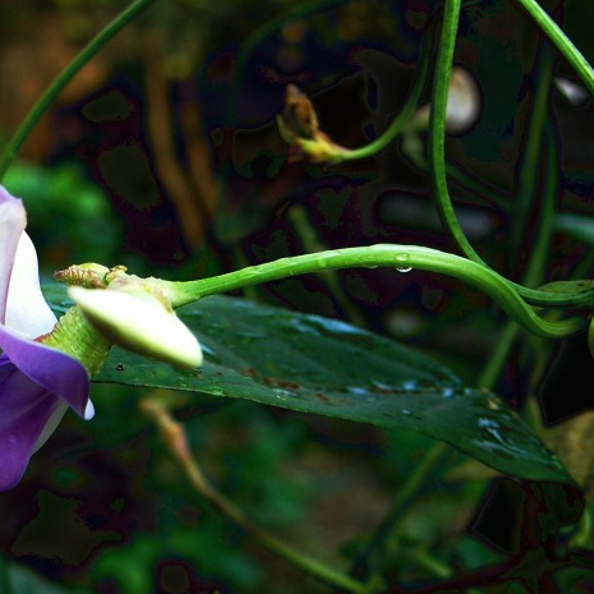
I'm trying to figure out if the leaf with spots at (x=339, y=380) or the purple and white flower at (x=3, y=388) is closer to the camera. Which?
The purple and white flower

